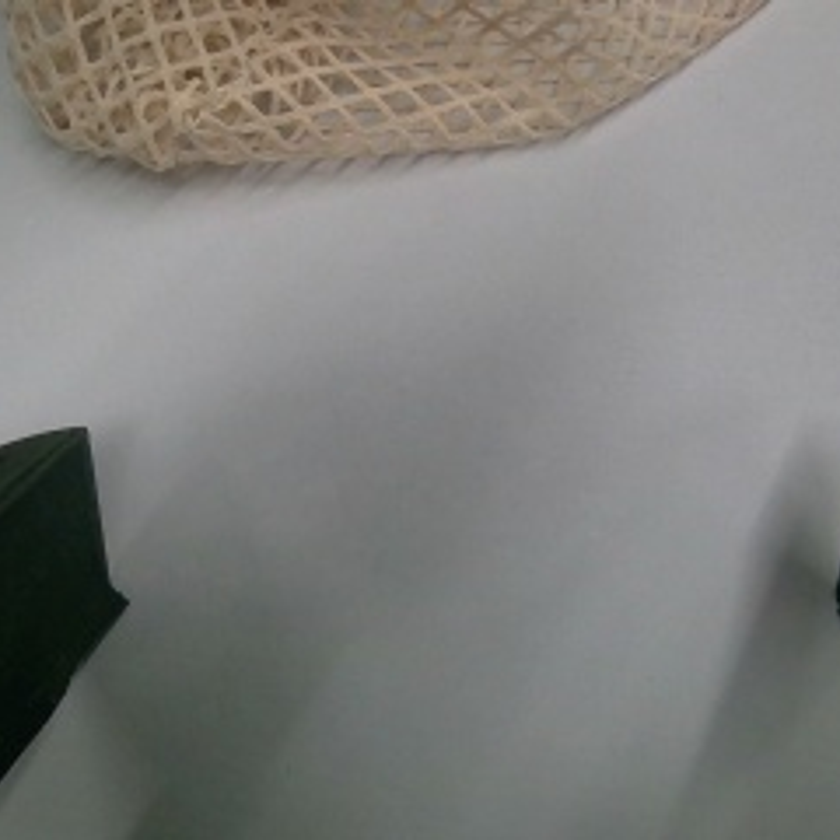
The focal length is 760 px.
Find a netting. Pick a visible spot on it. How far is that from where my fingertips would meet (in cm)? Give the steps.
Where the fingertips would meet: at (467, 470), depth ≈ 11.4 cm
Netting: at (169, 82), depth ≈ 11.3 cm
Forward = object depth - fingertip depth = 11.3 - 11.4 = -0.1 cm
Right of the fingertips ≈ -4.4 cm
Down from the fingertips ≈ -5.8 cm
Total distance = √(forward² + right² + down²) = √((-0.1)² + (-4.4)² + (-5.8)²) = 7.3 cm
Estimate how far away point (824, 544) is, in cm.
10.0
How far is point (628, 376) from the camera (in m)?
0.11
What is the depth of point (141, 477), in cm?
10.5
